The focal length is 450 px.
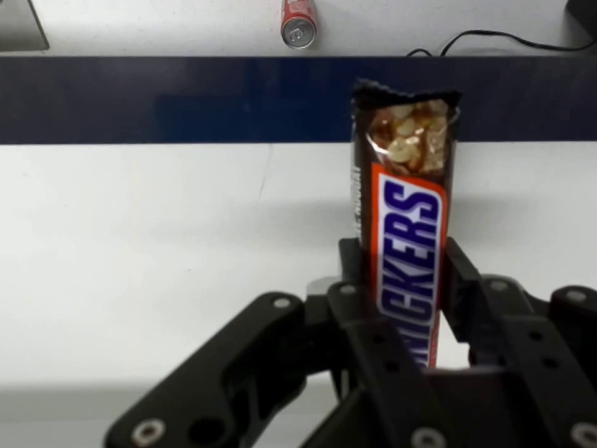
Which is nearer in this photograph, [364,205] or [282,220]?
[364,205]

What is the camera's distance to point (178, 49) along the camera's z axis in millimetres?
843

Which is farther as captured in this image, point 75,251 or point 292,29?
point 292,29

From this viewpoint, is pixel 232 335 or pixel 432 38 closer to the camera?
pixel 232 335

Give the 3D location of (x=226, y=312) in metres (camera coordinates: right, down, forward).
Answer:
(-0.045, 0.056, 0.287)

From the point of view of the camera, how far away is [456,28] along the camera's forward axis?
0.81 metres

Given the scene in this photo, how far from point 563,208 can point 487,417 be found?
0.18 m

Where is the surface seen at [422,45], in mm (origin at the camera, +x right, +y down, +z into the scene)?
(232, -334, 837)

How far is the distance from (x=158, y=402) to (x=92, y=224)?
0.16m

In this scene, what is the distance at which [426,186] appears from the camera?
5.24 inches

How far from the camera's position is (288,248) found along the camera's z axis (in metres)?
0.24

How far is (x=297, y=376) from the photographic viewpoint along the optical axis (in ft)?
0.40

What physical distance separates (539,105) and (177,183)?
0.17m

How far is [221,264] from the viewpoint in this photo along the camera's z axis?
0.25m

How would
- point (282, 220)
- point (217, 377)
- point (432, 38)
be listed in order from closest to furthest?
point (217, 377)
point (282, 220)
point (432, 38)

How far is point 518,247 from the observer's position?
245 mm

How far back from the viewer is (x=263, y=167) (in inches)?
7.97

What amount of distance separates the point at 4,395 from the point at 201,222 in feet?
0.91

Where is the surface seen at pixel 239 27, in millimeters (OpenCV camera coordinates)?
(-105, -351, 812)

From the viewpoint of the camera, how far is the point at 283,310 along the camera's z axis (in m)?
0.12

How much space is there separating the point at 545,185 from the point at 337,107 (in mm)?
106

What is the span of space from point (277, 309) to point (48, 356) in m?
0.28

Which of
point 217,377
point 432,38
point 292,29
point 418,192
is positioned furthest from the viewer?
point 432,38
